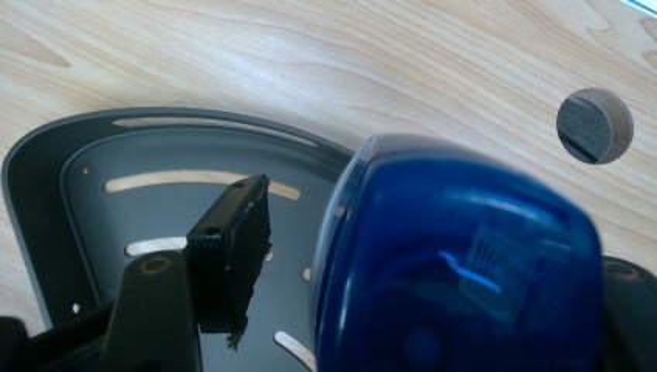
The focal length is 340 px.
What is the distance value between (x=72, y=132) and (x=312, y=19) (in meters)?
0.153

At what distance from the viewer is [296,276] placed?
20.1 centimetres

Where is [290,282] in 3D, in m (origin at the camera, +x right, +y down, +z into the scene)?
(-0.022, 0.058, 0.201)

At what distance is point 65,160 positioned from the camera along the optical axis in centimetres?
19.4

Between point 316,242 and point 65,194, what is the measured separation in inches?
5.90

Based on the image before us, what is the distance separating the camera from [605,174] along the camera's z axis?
21.3 centimetres

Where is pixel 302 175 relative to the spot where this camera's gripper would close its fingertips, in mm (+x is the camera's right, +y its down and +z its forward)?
(-24, -15, 91)

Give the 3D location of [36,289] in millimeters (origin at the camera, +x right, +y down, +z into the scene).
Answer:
(-142, 50, 163)

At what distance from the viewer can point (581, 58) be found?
8.57 inches

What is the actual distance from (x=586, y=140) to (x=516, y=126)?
49 mm

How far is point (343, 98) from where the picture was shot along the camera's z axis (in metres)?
0.211

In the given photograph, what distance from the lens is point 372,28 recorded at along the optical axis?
21.4 cm

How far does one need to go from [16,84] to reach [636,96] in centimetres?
39.1

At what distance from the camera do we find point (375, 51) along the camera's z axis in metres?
0.213

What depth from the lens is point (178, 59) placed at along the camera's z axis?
20.9cm

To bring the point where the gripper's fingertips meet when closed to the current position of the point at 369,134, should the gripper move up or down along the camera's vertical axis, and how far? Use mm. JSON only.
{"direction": "up", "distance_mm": 41}

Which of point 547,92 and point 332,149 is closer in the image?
point 332,149

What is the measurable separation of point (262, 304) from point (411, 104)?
0.153 m

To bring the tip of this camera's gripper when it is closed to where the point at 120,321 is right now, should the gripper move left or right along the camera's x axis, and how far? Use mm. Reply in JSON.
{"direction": "left", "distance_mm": 45}

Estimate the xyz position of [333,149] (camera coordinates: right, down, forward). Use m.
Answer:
(0.004, -0.021, 0.192)

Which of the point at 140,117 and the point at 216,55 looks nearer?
the point at 140,117

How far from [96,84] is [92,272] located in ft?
0.373

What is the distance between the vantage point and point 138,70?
20.7cm

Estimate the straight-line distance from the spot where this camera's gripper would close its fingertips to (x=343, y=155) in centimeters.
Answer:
8.7
